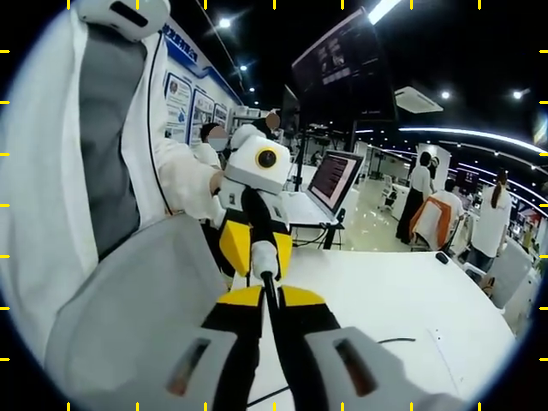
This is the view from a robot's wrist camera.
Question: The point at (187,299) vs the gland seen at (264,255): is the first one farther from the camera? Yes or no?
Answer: Yes.

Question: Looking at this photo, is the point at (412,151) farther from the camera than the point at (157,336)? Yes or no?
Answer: Yes.

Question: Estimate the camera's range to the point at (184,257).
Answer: About 12.3in.

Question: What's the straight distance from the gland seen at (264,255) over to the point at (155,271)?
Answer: About 8.7in.

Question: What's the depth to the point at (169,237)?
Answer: About 11.2in.

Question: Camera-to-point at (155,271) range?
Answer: About 9.3in.

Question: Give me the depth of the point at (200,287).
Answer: About 13.2in.

